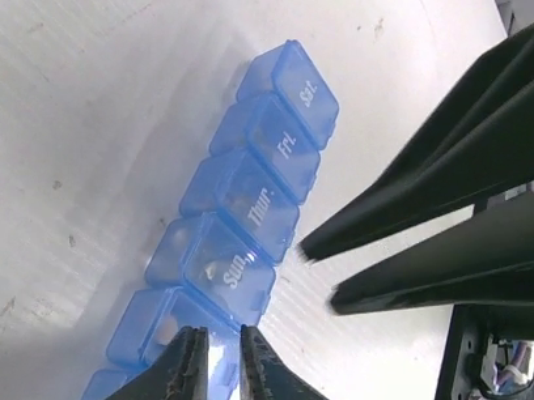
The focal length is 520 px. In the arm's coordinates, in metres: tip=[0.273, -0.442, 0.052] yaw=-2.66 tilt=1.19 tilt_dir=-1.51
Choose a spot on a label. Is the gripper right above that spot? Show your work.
Label: pixel (259, 211)
Going straight down, the gripper lands at: (152, 336)
Offset right in the image ~ 0.026 m
Offset up in the image ~ 0.044 m
Image right, in the arm's axes = (cos(yaw), sin(yaw)) = (cos(-2.66), sin(-2.66)) = (-0.886, -0.463)
Image up, in the arm's axes = (-sin(yaw), cos(yaw)) = (0.463, -0.886)
Move = offset right * image right + offset up * image up = 0.026 * (-0.886, -0.463) + 0.044 * (0.463, -0.886) = (-0.003, -0.051) m
Target = tip + move = (0.273, -0.442) + (-0.003, -0.051) = (0.270, -0.493) m
Length of the move = sqrt((-0.003)**2 + (-0.051)**2) = 0.051 m
Lined up (within 0.02 m)? 0.051 >= 0.02, so no
